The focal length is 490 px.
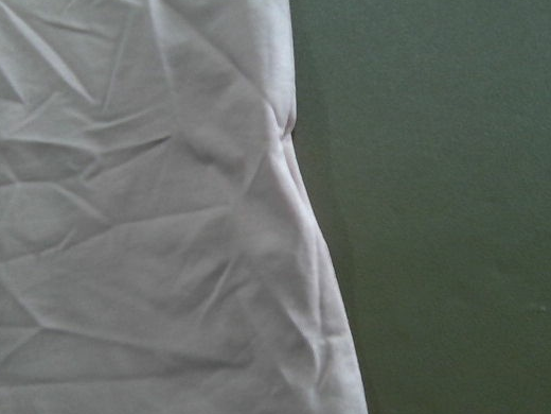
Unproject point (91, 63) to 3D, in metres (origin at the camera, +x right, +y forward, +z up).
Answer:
(-0.063, 0.174, 0.050)

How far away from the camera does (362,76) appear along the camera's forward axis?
16.6cm

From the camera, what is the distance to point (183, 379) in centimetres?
15.0

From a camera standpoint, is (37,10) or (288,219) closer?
(288,219)

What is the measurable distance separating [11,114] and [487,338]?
174 millimetres

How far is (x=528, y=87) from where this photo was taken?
0.521 ft

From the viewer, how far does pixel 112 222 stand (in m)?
0.161

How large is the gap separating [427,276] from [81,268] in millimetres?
110

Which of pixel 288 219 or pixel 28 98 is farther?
pixel 28 98

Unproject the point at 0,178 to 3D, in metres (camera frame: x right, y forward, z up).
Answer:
(-0.092, 0.168, 0.009)

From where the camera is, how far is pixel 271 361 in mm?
147

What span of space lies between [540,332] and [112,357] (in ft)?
0.433

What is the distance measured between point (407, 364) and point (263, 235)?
60 mm

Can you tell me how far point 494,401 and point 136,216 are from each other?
4.93 inches

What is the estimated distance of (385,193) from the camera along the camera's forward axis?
0.157 m

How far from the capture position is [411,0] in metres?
0.169

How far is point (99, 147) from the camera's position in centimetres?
16.7

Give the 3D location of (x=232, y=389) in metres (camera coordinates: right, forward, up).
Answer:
(-0.013, 0.147, -0.055)

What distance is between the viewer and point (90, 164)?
16.6 centimetres

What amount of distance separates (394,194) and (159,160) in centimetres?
7.8
